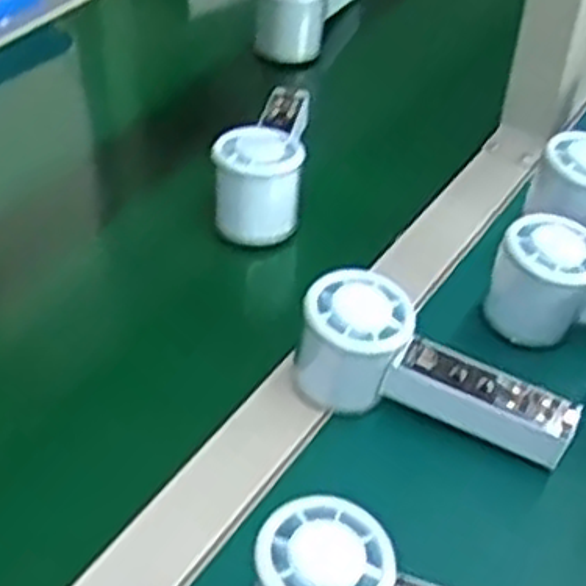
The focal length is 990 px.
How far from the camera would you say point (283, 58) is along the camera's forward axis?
0.832 metres

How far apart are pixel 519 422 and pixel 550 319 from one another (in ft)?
0.259

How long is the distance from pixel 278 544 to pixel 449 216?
0.355 meters

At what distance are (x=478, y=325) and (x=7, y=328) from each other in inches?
27.38

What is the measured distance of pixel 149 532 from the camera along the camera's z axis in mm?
487

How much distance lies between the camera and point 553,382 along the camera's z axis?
615mm

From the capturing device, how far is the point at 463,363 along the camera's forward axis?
524 millimetres

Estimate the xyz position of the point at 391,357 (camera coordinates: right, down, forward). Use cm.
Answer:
(5.1, 3.3, 51.8)

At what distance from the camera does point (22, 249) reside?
1.125 meters

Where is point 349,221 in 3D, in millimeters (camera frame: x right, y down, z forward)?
(64, -82, 1141)

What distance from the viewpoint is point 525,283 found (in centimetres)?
56.8

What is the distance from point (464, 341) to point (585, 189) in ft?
0.400

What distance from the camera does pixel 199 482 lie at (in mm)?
511

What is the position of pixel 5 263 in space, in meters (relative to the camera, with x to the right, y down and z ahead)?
(-0.328, -0.034, 1.128)

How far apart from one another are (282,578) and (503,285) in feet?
0.842

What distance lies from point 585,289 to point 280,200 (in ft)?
0.646

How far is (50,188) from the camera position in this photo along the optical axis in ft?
3.585

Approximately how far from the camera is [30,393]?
46.27 inches
